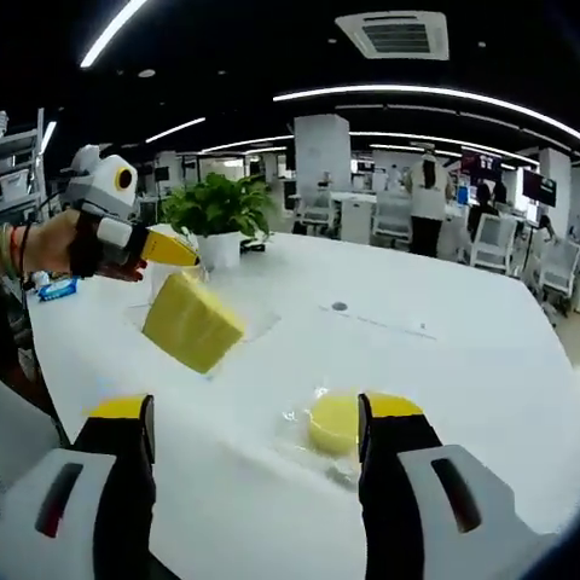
Prompt: Sweeping a ruler's edge bottom-to-top across the picture, which object does it meet first, the potted plant or the yellow silicone block at (187, 323)?
Response: The yellow silicone block.

Prompt: Stretching a string straight from the camera to each, which of the potted plant or the yellow silicone block at (187, 323) needs more string?
Response: The potted plant.

Prompt: If you read the image row by row starting at the top edge, which of the yellow silicone block at (187, 323) or the potted plant comes up first?
Response: The potted plant.

Prompt: To push the yellow silicone block at (187, 323) off the farther of the photo's left and right edges, which side of it do I poke, left or right?
Response: Left.

